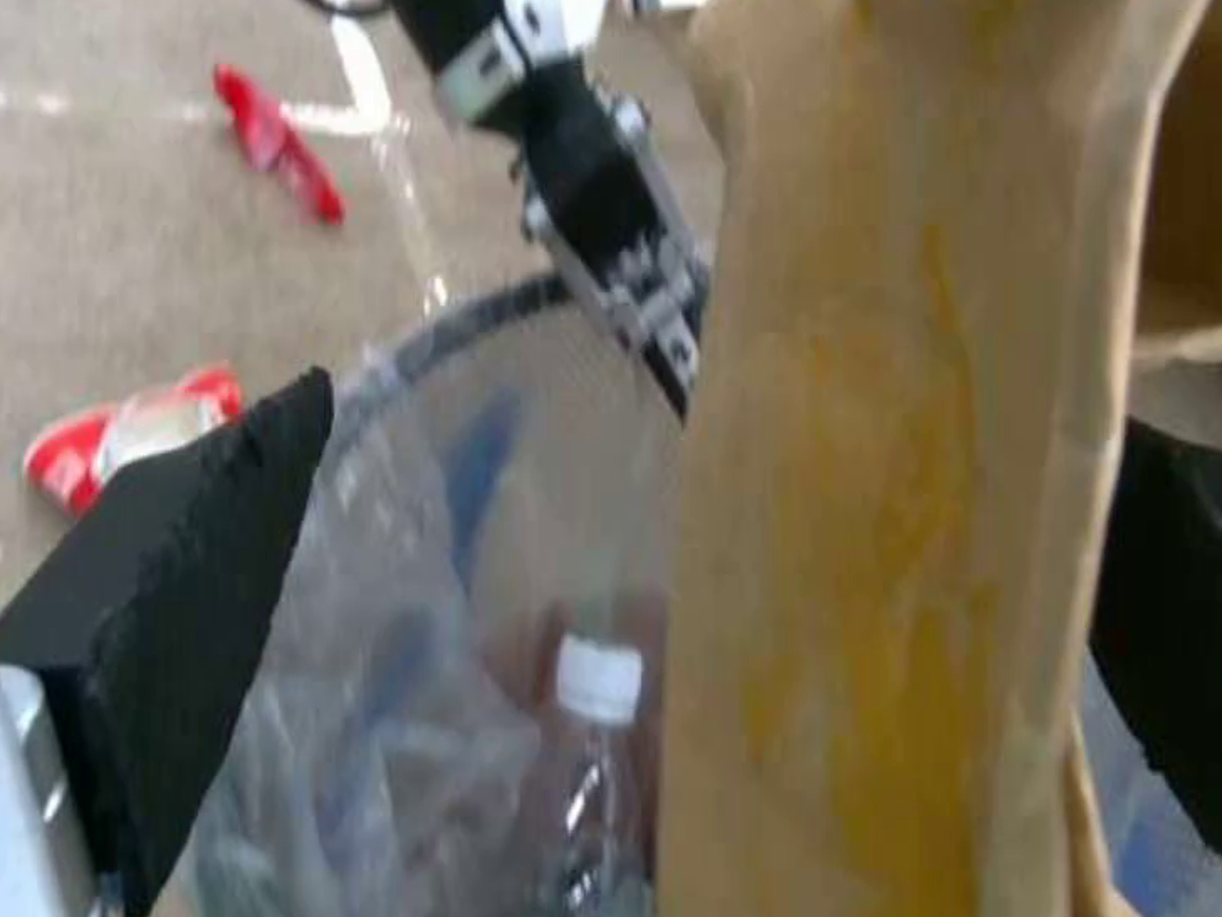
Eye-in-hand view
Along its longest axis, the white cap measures 3 cm.
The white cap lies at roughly 30 cm from the camera.
